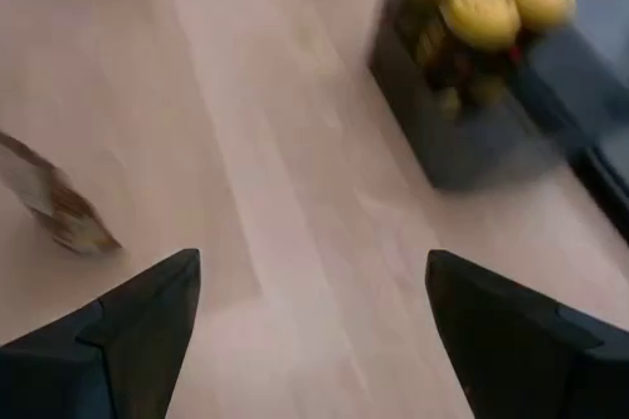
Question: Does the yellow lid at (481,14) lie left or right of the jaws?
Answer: Right

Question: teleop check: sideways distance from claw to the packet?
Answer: Left: 0.134m

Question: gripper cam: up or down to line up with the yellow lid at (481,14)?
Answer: Up

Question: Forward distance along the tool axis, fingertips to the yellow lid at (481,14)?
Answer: Around 0.199m

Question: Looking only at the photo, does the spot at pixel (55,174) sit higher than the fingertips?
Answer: Yes

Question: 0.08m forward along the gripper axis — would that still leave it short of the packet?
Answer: Yes

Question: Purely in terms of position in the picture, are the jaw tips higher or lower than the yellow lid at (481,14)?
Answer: Lower

